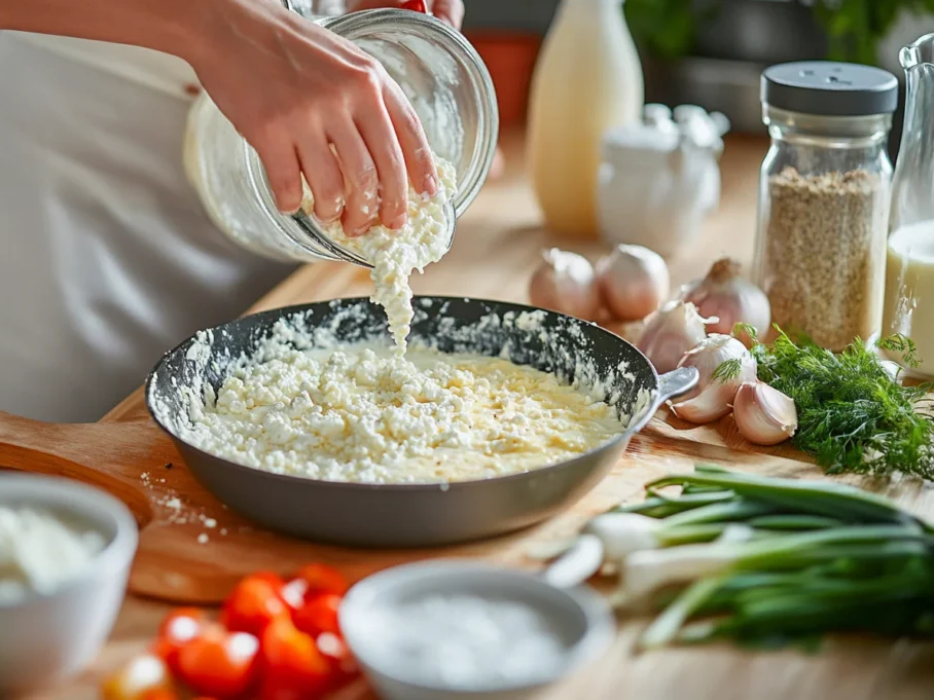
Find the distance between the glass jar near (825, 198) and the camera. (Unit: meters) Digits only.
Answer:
1.067
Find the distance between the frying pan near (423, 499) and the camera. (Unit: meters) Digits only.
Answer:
0.837
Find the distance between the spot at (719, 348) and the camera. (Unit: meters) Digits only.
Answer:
0.996
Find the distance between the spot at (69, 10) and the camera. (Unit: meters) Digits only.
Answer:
0.888
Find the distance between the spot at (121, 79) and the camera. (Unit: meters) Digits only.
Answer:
1.218
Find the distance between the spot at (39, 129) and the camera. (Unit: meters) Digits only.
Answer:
1.230
